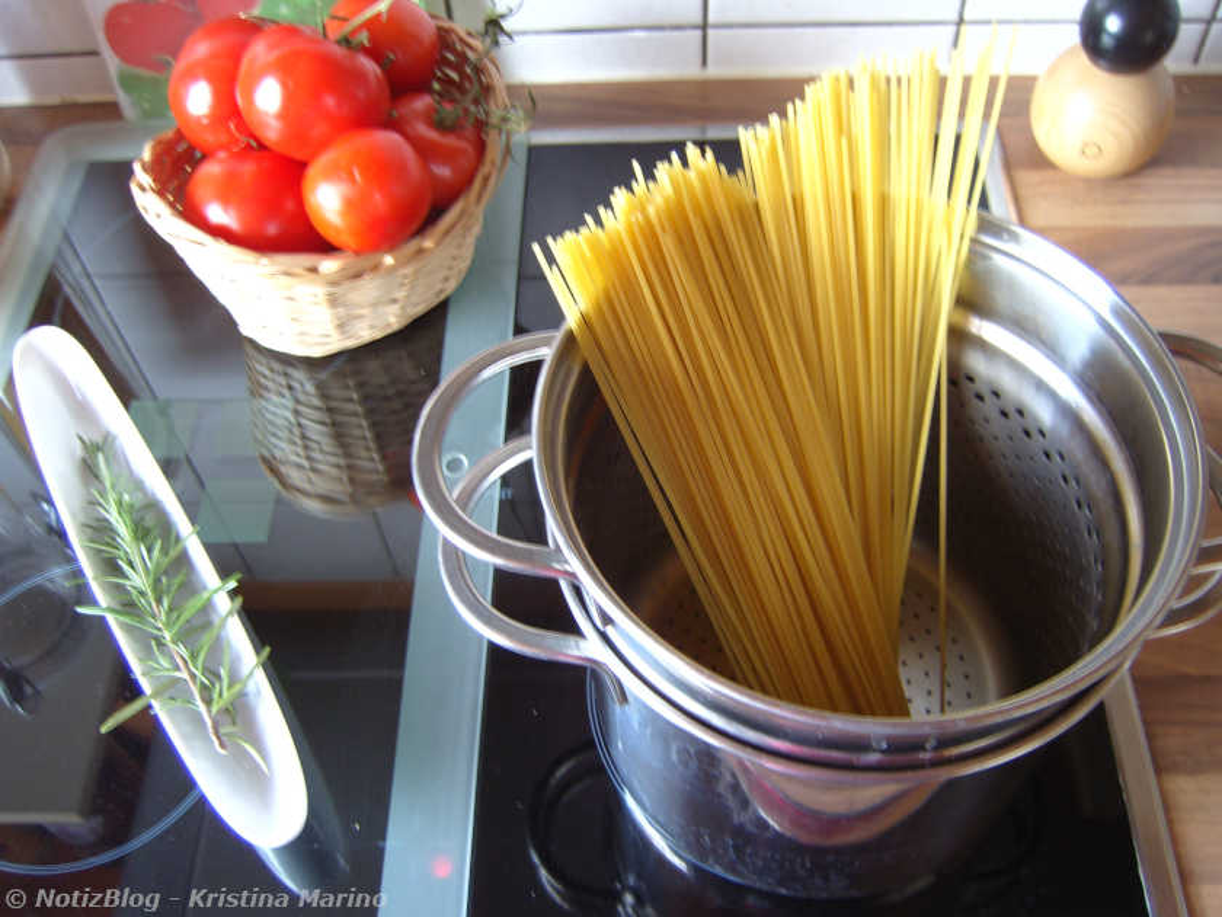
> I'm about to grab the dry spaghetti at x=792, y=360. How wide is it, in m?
0.138 m.
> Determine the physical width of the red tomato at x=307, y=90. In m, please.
0.068 m.
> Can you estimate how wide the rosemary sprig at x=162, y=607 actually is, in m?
0.069 m.
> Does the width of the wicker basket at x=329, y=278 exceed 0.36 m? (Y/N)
N.
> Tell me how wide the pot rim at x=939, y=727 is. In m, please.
0.209 m.
